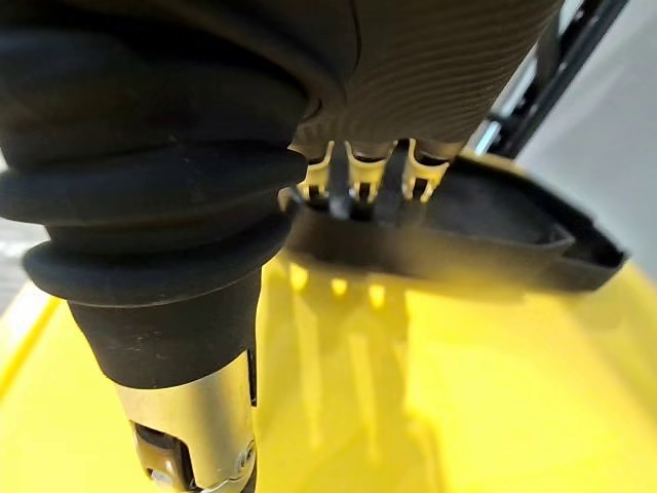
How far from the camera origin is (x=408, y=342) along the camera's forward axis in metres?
0.182

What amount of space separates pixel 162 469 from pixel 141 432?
1.2 cm

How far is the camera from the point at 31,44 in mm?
35

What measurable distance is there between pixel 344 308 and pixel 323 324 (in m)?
0.018

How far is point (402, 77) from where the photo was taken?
0.065 metres

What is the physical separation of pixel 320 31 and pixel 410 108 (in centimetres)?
3.4

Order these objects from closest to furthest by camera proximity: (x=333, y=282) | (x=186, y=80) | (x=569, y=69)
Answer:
(x=186, y=80)
(x=333, y=282)
(x=569, y=69)

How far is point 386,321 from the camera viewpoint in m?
0.186

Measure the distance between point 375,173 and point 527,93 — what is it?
68.9 centimetres

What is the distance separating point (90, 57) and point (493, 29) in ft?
0.204

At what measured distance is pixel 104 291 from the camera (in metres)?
0.049

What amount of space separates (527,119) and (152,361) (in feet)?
2.722

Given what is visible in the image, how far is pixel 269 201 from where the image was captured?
2.40 inches

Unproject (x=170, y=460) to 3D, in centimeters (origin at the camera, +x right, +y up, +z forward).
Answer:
(-3.5, -4.7, 7.2)

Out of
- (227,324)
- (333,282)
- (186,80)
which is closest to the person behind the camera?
(186,80)

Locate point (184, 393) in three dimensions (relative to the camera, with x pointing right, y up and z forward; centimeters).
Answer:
(-2.9, -2.8, 6.6)

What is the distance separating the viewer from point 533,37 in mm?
65

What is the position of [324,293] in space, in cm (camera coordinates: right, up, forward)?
(0.2, -2.0, 18.6)

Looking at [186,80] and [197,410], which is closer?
[186,80]

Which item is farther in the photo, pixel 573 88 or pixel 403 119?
pixel 573 88

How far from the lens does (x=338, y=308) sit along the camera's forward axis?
18.3 cm

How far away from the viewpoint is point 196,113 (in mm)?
44
